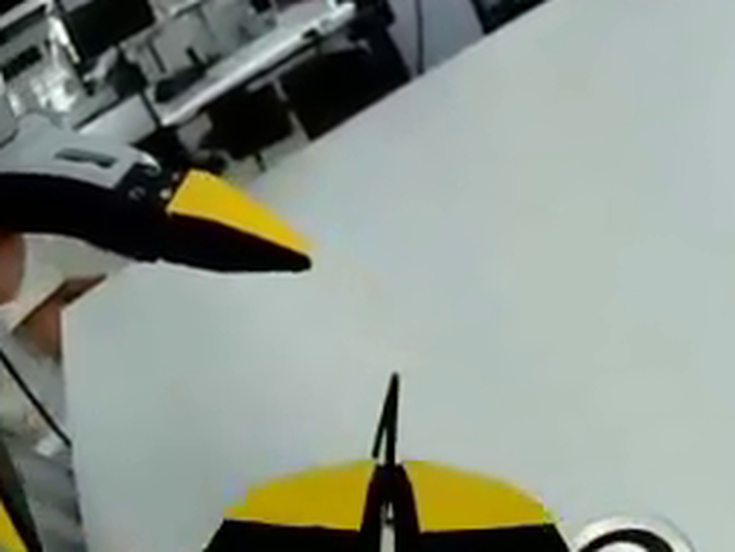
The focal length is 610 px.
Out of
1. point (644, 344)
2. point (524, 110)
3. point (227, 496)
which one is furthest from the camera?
point (524, 110)

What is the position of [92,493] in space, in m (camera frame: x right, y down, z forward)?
(-0.151, 0.127, 0.300)

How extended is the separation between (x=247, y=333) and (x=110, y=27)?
9.609 feet

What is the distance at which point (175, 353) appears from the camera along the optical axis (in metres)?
0.392

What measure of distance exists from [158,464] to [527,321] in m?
0.200

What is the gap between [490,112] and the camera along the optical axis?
19.43 inches

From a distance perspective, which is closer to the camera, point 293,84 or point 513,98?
point 513,98

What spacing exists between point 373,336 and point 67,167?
6.89 inches

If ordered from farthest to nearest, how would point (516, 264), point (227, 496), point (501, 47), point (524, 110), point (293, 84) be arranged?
point (293, 84) > point (501, 47) > point (524, 110) > point (516, 264) > point (227, 496)

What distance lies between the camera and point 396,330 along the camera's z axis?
12.07 inches

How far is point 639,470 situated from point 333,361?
169 millimetres

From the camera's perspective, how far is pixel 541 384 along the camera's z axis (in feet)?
0.759

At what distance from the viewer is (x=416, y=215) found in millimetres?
398

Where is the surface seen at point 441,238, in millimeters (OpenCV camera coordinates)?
(44, -22, 359)

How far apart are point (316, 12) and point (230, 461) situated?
571mm

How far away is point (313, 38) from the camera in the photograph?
639mm

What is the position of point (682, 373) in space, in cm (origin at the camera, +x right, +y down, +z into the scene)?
(11.3, 4.0, 19.9)

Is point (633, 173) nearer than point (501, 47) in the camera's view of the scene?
Yes

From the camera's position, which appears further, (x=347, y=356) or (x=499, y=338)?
(x=347, y=356)

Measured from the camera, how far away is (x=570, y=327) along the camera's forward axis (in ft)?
0.815

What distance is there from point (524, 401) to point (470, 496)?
142 mm

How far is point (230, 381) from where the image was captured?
13.25 inches

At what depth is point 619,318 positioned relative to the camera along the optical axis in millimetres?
238
